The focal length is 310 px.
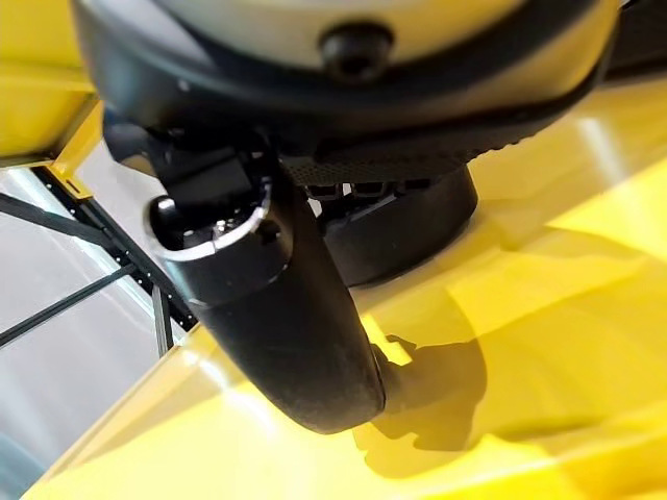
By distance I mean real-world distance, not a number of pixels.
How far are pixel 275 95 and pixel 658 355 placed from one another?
0.357 ft

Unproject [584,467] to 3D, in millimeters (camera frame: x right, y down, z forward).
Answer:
(58, 48, 72)

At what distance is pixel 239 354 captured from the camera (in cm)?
6.9

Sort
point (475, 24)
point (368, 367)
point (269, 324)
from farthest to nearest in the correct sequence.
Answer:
point (368, 367), point (269, 324), point (475, 24)

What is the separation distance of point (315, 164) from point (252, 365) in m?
0.05

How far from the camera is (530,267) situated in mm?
133

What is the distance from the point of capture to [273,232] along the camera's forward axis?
0.06 metres

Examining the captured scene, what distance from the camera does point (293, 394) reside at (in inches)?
3.06

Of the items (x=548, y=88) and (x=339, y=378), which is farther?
(x=339, y=378)

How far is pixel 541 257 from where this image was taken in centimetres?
13.4

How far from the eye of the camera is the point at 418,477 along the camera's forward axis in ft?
0.31

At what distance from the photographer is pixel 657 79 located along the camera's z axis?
0.17 metres

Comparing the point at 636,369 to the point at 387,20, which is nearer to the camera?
the point at 387,20

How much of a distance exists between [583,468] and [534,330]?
4.4 cm

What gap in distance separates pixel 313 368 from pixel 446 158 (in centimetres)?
5.5

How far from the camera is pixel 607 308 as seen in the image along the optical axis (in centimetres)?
9.8

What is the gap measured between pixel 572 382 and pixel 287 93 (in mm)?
102

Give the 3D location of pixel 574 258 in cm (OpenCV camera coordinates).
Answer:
(9.3, -0.1, 12.1)

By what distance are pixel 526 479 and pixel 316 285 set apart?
0.237 feet

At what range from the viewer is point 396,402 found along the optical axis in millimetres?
119

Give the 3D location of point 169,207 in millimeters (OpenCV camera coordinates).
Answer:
(-33, -11, 63)

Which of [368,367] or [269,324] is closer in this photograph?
[269,324]

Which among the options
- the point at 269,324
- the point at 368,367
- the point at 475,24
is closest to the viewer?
the point at 475,24
